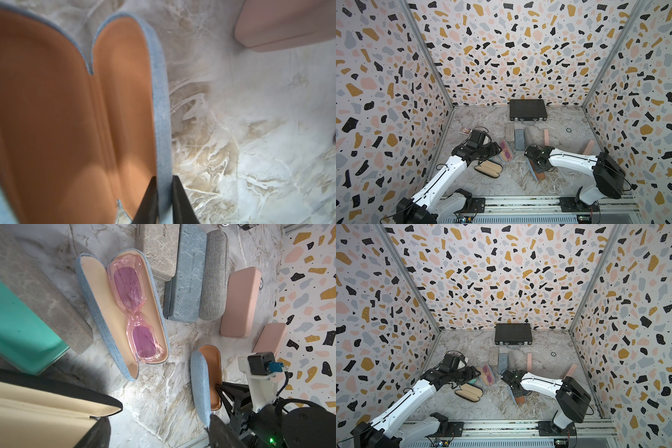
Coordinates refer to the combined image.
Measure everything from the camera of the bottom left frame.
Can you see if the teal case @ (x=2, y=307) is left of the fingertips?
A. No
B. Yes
B
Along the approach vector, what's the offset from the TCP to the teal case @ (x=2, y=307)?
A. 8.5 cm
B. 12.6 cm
A
